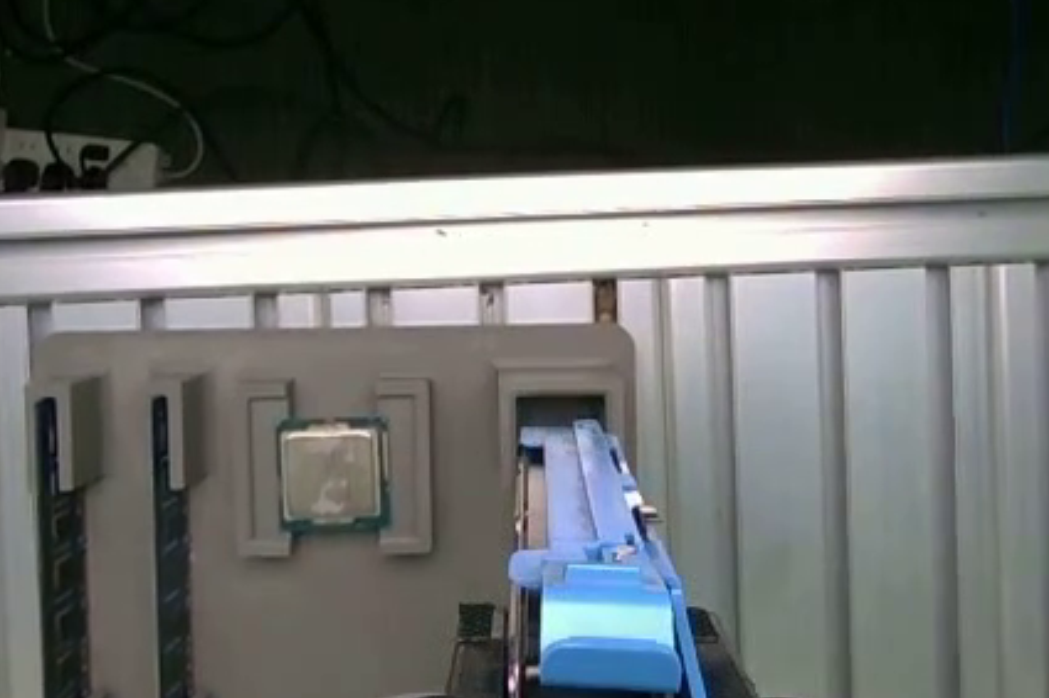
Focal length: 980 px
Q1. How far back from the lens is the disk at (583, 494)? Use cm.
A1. Relative to the camera, the disk at (583, 494) sits at a depth of 19.6 cm.

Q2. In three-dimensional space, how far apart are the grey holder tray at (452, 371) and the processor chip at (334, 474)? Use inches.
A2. The straight-line distance between the grey holder tray at (452, 371) and the processor chip at (334, 474) is 2.1 in.

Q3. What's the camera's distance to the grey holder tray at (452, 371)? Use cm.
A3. In camera coordinates, the grey holder tray at (452, 371) has a depth of 33.8 cm.

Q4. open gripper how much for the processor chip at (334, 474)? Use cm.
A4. The processor chip at (334, 474) is approximately 3.5 cm in width.

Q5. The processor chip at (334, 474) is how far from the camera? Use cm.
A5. In camera coordinates, the processor chip at (334, 474) has a depth of 32.6 cm.

